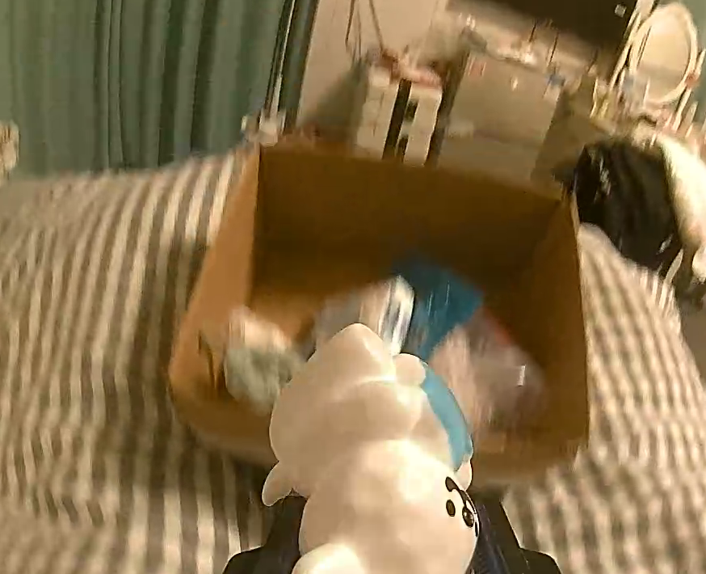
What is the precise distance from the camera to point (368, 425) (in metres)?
0.104

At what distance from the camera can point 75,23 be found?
1.514 m

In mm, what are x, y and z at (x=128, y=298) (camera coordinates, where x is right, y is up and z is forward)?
(-157, -3, 324)

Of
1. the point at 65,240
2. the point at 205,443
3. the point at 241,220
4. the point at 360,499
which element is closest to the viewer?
the point at 360,499

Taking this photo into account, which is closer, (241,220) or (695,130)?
(241,220)

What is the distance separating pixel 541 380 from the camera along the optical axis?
27.2cm

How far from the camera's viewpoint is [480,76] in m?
1.621

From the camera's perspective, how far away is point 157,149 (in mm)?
2073

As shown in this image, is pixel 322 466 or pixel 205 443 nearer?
pixel 322 466

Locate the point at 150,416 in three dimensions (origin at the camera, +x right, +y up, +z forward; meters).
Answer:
(-0.124, -0.074, 0.278)

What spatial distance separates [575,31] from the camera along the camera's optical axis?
1.790 meters

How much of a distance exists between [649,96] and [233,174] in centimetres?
215.4

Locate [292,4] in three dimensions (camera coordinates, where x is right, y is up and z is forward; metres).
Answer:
(-0.265, 1.186, 1.821)

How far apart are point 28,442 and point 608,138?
4.464 ft

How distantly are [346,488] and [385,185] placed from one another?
27.0cm

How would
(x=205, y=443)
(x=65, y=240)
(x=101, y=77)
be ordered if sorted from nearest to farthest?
(x=205, y=443) → (x=65, y=240) → (x=101, y=77)

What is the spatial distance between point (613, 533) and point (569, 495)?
0.143 ft

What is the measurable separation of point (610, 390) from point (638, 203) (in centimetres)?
94.2

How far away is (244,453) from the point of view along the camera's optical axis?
0.267 metres

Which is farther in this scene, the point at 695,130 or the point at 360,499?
the point at 695,130

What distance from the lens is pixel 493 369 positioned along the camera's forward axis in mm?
285

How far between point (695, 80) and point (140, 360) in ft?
8.274

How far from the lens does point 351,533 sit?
3.41 inches
